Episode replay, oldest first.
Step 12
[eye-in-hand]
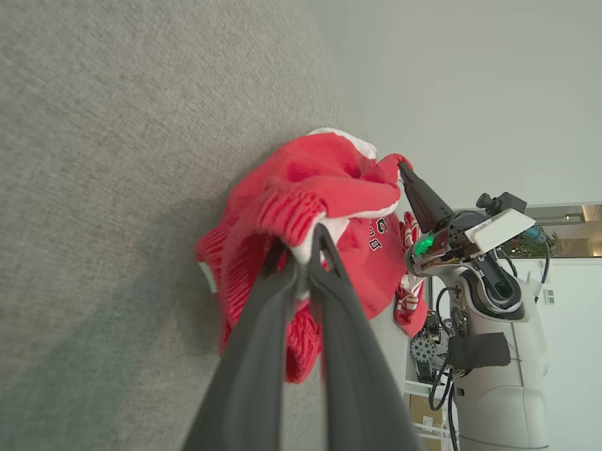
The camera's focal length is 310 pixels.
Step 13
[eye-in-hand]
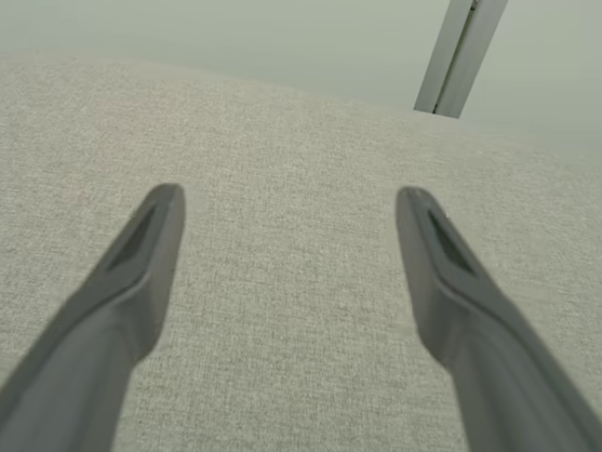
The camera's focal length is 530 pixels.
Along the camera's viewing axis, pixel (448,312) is 3.2 inches out.
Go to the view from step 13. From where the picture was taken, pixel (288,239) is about 11.8 inches away.
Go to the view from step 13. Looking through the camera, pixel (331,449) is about 8.6 inches away.
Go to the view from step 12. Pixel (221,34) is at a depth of 5.8 inches.
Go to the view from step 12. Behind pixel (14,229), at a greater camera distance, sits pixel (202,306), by 2.3 inches.
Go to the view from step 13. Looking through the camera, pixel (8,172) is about 11.9 inches away.
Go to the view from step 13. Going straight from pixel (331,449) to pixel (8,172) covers 9.3 inches.
